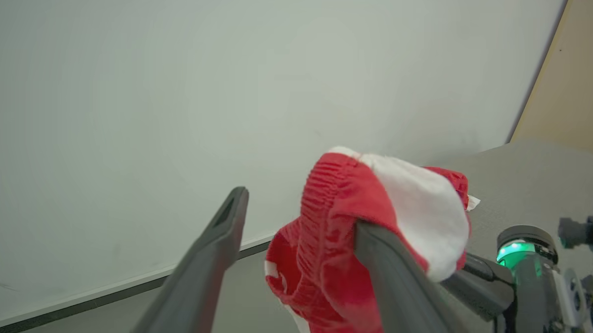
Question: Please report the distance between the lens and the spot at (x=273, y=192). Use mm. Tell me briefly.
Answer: The depth of the spot at (x=273, y=192) is 812 mm.

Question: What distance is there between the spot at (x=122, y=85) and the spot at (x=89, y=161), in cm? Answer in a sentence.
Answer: The actual distance between the spot at (x=122, y=85) and the spot at (x=89, y=161) is close to 19.0 cm.

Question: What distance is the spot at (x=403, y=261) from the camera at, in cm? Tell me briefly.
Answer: The spot at (x=403, y=261) is at a depth of 7.1 cm.

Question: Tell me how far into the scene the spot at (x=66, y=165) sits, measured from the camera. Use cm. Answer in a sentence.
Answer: The z-distance from the camera to the spot at (x=66, y=165) is 50.6 cm.

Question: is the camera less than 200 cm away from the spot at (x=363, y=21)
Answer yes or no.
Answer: Yes.

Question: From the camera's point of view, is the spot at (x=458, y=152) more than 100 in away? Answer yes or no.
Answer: No.

